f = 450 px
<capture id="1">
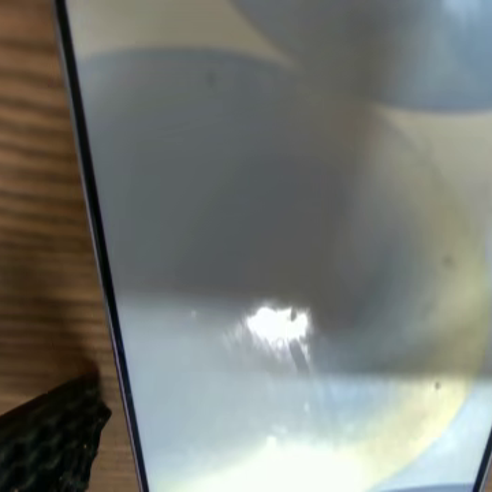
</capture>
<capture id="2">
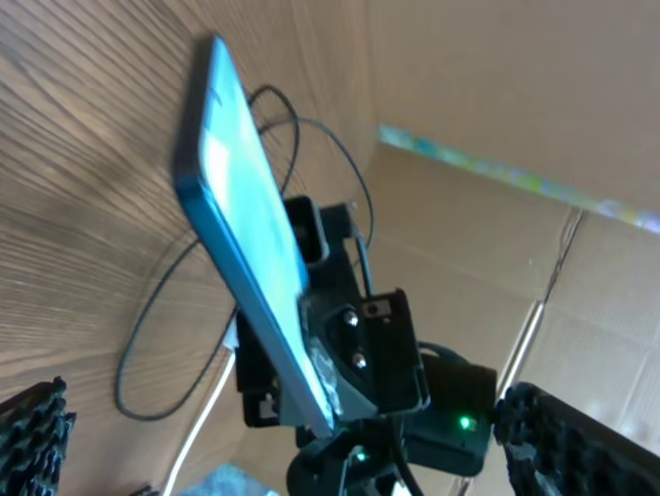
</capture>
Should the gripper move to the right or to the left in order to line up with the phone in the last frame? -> Left
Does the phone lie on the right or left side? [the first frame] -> Right
